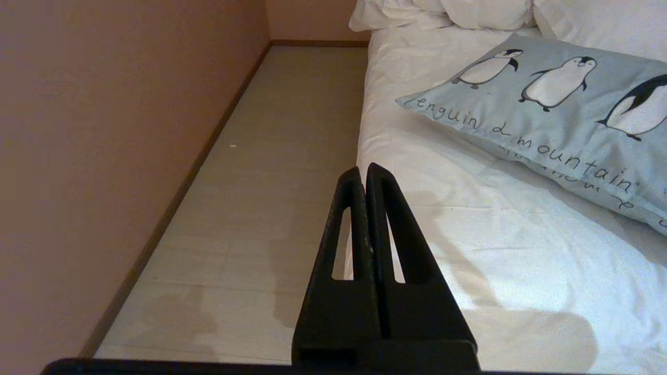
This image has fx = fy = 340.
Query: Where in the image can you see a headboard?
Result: I'd need a view that shows the headboard, and this one doesn't.
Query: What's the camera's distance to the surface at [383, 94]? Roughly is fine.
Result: Approximately 31 inches.
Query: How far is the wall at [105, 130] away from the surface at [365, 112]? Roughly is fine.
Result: Roughly 27 inches.
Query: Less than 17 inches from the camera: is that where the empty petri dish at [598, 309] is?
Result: This image doesn't seem to have an empty petri dish in it.
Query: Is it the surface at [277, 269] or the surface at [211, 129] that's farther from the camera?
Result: The surface at [211, 129] is further away.
